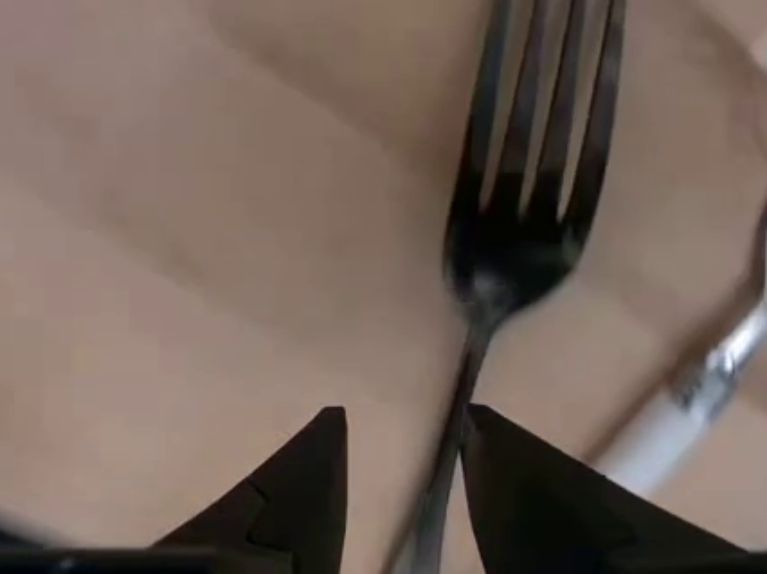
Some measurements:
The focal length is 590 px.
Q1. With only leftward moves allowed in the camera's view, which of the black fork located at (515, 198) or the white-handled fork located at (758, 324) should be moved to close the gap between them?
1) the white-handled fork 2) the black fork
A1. 1

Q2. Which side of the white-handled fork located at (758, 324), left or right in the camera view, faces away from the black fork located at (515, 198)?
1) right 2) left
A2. 1

